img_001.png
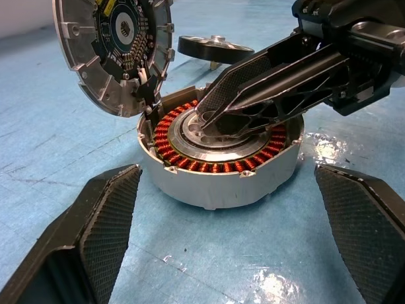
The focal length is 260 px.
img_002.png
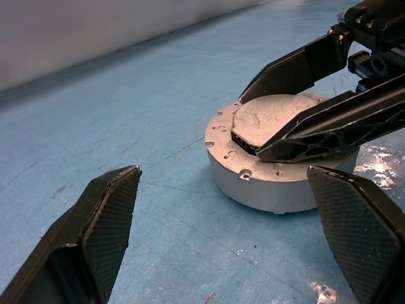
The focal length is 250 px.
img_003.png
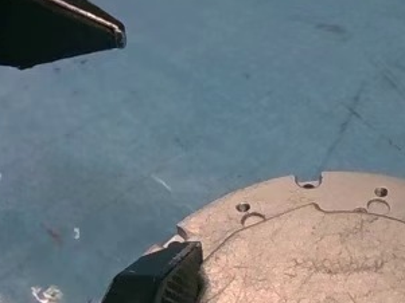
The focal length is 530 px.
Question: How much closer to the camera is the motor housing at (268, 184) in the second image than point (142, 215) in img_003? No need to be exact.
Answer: 38 mm

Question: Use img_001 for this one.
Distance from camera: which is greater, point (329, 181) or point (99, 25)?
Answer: Point (99, 25)

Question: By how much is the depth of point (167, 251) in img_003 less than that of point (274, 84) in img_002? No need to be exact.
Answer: 72 mm

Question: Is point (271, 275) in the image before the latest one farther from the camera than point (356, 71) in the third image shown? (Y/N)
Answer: N

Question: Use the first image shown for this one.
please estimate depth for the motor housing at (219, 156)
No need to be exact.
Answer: 135 mm

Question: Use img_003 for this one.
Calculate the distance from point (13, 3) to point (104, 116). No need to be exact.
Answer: 81 mm

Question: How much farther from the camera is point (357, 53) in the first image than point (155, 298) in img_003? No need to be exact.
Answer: 34 mm

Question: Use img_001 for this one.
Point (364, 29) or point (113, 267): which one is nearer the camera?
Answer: Point (113, 267)

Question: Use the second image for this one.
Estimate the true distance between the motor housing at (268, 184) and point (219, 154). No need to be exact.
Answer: 37 mm

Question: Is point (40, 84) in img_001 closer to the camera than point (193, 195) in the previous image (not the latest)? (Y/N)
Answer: N

